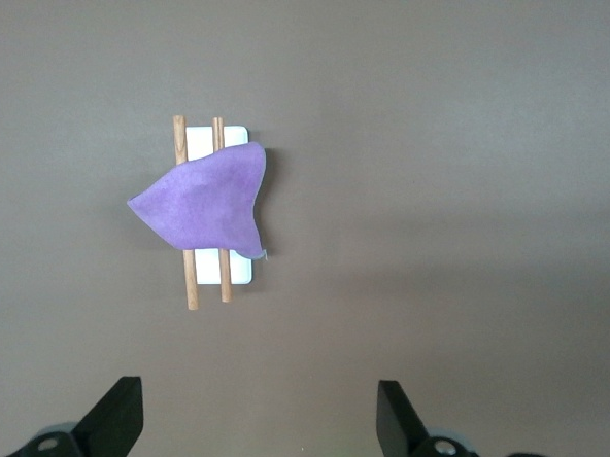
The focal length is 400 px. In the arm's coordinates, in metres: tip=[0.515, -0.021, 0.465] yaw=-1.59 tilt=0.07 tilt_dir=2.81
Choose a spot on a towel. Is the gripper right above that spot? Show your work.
Towel: pixel (204, 201)
Spot straight below the gripper: (286, 245)
Offset right in the image: about -0.095 m
Offset up in the image: about 0.075 m
Image right, in the arm's axes = (cos(yaw), sin(yaw)) = (cos(-1.59), sin(-1.59)) = (-0.019, -1.000)
Image up, in the arm's axes = (-sin(yaw), cos(yaw)) = (1.000, -0.019)
Move = offset right * image right + offset up * image up = -0.095 * (-0.019, -1.000) + 0.075 * (1.000, -0.019) = (0.077, 0.094) m
New position = tip + move = (0.515, -0.021) + (0.077, 0.094) = (0.592, 0.073) m
Distance to move = sqrt(0.077^2 + 0.094^2) = 0.122 m
Lined up (within 0.02 m)? 0.122 >= 0.02, so no
